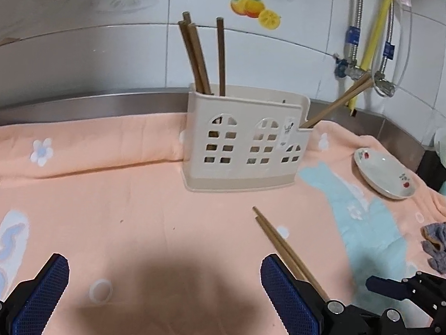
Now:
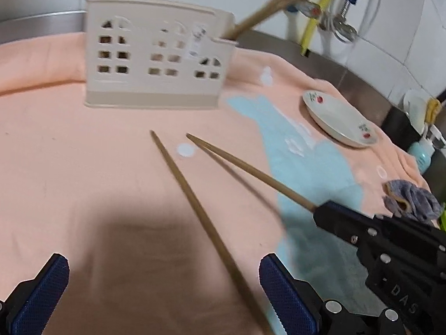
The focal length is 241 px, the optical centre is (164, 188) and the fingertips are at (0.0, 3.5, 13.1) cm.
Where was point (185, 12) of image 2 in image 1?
[280, 109]
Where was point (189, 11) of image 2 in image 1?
[283, 108]
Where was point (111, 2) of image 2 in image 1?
[220, 100]
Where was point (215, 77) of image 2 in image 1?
[295, 159]
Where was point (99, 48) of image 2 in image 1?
[207, 142]
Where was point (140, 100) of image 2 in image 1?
[236, 185]
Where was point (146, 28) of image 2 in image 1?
[249, 124]
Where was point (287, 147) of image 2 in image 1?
[350, 214]
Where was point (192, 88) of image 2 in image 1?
[278, 171]
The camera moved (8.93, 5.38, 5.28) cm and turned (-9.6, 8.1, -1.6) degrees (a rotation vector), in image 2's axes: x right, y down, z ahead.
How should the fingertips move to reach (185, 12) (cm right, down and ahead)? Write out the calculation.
Match in image 1: (280, 109)
Lens distortion: too large to triangulate
Depth ~ 21.4 cm
Right of the camera ~ 2.4 cm
Down from the camera ~ -19.6 cm
Offset = (right, down, depth) - fingertips = (2.4, -19.6, 21.4) - (0.0, 3.5, 13.1) = (2.4, -23.1, 8.3) cm
Between the fingers? no
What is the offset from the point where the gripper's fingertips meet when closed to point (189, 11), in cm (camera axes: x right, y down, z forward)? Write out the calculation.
Match in image 1: (283, 108)
Lens distortion: too large to triangulate
Depth ~ 21.4 cm
Right of the camera ~ 2.8 cm
Down from the camera ~ -19.7 cm
Offset = (right, down, depth) - fingertips = (2.8, -19.7, 21.4) - (0.0, 3.5, 13.1) = (2.8, -23.2, 8.3) cm
Between the fingers? no
